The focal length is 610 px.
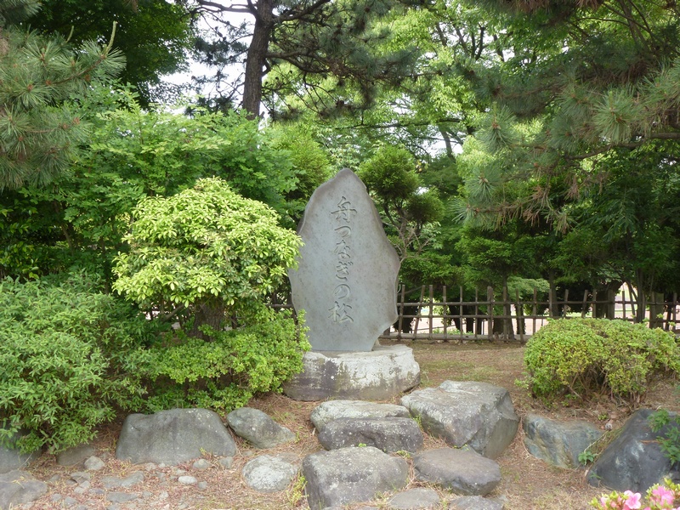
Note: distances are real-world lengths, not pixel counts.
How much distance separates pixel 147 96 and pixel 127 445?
7.71 m

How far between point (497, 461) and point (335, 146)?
9.68 metres

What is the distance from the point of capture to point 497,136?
576cm

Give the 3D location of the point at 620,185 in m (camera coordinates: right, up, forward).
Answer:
(4.07, 1.01, 8.82)

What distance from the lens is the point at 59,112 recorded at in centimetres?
464

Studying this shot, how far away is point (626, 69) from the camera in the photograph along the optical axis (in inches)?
236

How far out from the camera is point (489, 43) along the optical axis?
51.1 ft

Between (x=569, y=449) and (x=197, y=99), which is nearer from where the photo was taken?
(x=569, y=449)

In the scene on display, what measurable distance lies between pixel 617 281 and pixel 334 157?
645 centimetres

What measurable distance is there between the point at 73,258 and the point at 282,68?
793 centimetres

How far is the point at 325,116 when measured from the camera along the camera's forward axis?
10.1m

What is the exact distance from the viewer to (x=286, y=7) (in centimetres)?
920

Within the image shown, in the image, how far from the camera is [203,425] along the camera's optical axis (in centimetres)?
488

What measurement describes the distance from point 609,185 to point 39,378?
7.85 m

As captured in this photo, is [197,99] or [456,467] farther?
[197,99]

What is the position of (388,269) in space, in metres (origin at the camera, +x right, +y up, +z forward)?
(0.52, -0.15, 6.56)

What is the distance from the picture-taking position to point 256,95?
9.34 metres

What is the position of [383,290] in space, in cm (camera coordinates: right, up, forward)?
(47, -38, 654)

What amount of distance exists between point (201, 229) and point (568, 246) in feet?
23.9

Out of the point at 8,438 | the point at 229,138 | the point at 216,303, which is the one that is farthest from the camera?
the point at 229,138

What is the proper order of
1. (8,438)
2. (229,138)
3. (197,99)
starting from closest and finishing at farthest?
(8,438)
(229,138)
(197,99)

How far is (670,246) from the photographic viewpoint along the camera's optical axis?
920cm

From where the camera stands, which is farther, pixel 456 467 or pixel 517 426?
pixel 517 426
